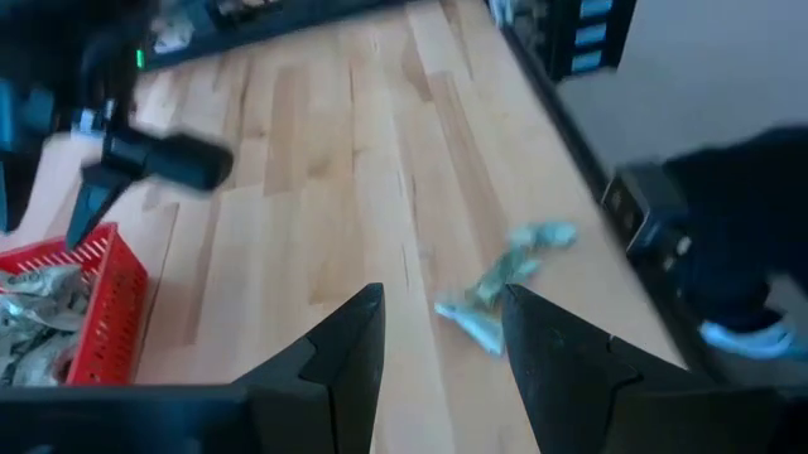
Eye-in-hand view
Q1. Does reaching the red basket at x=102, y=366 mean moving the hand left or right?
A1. Left, that's it.

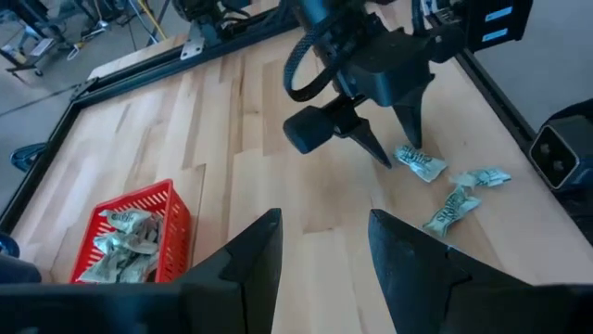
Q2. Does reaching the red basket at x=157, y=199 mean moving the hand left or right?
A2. Left, that's it.

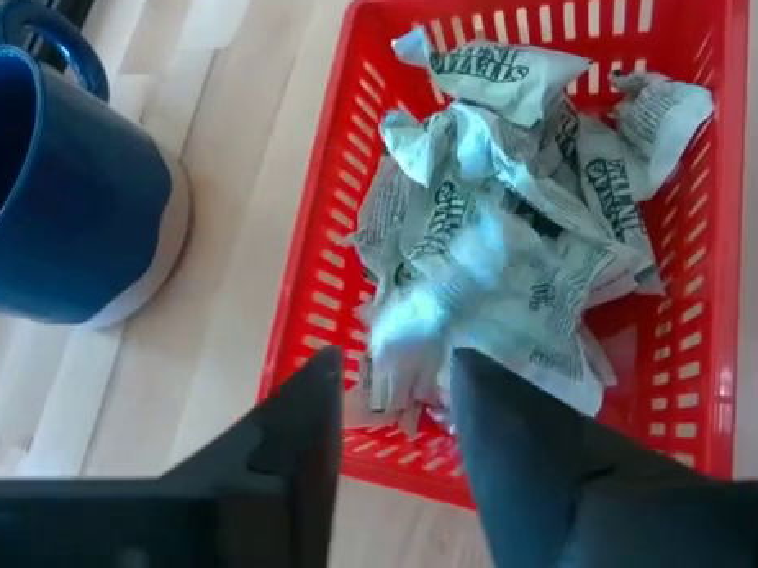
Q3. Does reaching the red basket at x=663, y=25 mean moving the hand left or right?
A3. Right, that's it.

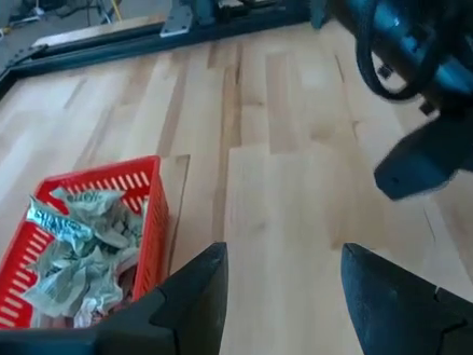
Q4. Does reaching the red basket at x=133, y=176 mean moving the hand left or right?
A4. Left, that's it.

